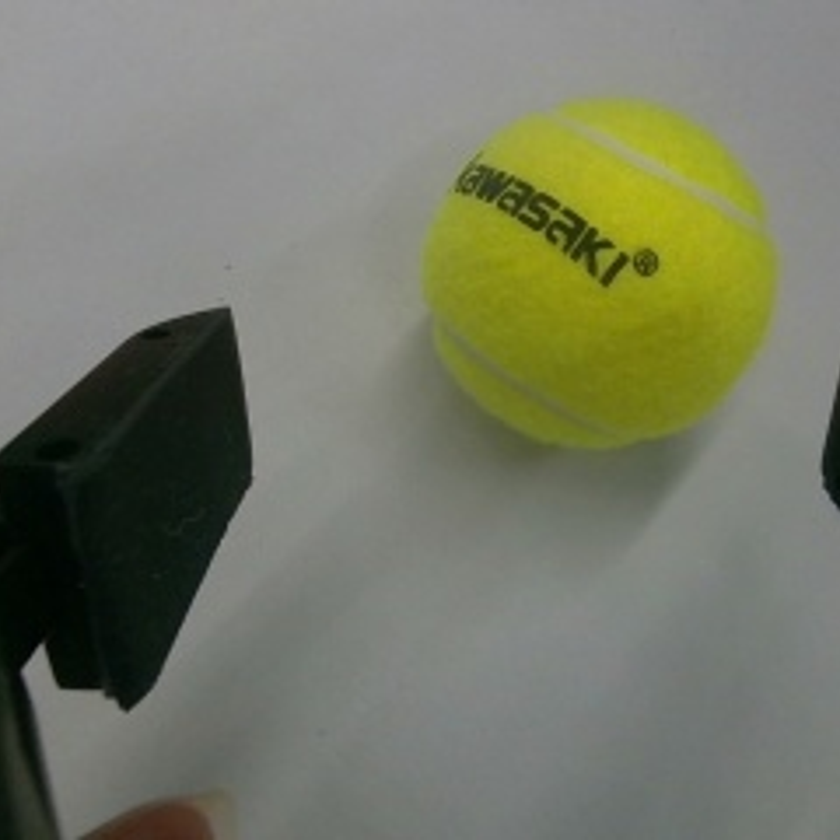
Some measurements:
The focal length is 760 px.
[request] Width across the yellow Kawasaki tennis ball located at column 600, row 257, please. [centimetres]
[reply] Somewhere near 5.9 cm.
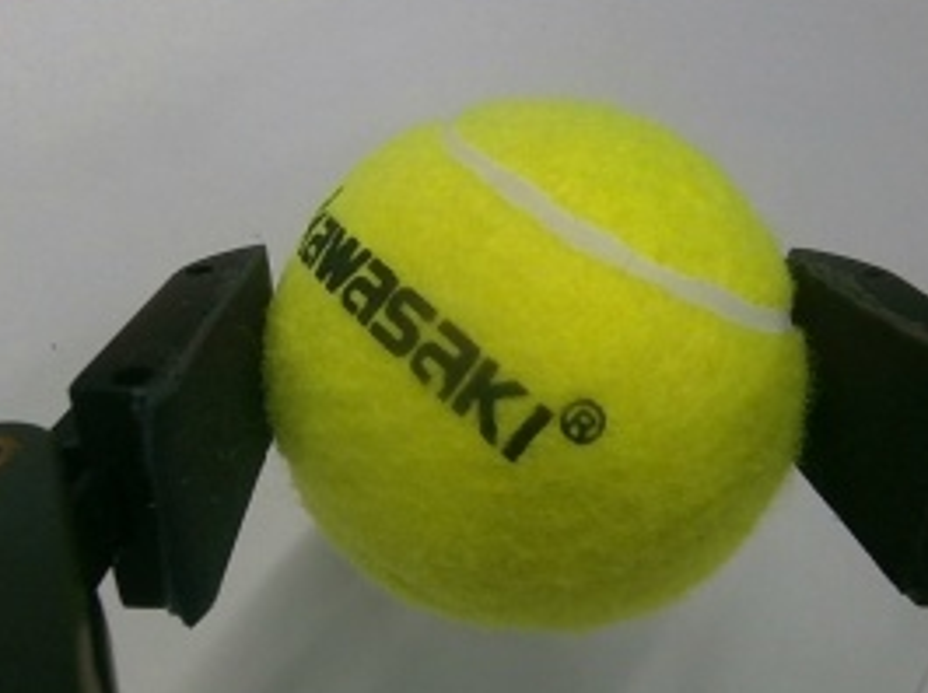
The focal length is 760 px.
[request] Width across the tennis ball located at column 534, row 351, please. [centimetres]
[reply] Somewhere near 6.7 cm.
